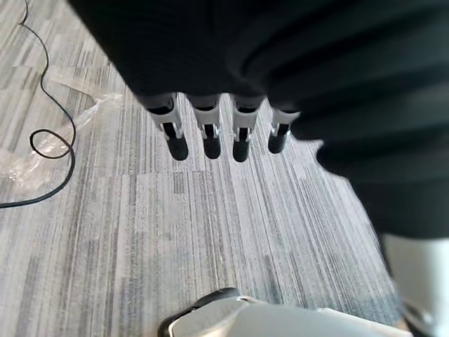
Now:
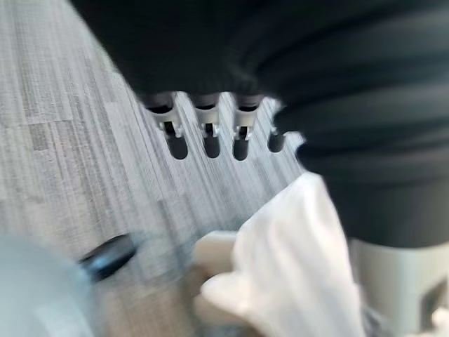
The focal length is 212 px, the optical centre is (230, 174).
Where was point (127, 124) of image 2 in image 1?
[243, 177]
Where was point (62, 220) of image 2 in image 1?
[185, 259]
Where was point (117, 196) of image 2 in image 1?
[230, 244]
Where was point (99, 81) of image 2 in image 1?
[226, 139]
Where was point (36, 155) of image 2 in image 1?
[175, 198]
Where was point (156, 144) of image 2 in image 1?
[266, 197]
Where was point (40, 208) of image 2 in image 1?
[171, 244]
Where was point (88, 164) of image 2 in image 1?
[211, 210]
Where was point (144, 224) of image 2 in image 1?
[251, 278]
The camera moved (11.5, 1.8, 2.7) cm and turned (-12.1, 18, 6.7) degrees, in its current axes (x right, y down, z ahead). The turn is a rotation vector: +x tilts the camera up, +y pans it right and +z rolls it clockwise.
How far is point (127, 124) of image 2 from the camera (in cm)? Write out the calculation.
Same point in image 1: (243, 177)
Lens distortion: small
Without the rotation = (243, 177) rotated by (12.1, -18, -6.7) degrees = (172, 133)
Shift in x = 172 − 127 = 45 px
Pixels from centre = 172 − 230 = -58 px
Depth = (focal length × move right − pixels from centre × move ahead) ÷ shift = (212 × 11.5 − (-58) × 2.7) ÷ 45 = (2438 − (-156.6)) ÷ 45 = 2594.6 ÷ 45 = 57.7 cm
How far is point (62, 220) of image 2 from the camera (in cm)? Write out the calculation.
Same point in image 1: (185, 259)
Lens distortion: small
Without the rotation = (185, 259) rotated by (12.1, -18, -6.7) degrees = (122, 226)
Shift in x = 122 − 62 = 60 px
Pixels from centre = 122 − 230 = -108 px
Depth = (focal length × move right − pixels from centre × move ahead) ÷ shift = (212 × 11.5 − (-108) × 2.7) ÷ 60 = (2438 − (-291.6)) ÷ 60 = 2729.6 ÷ 60 = 45.5 cm
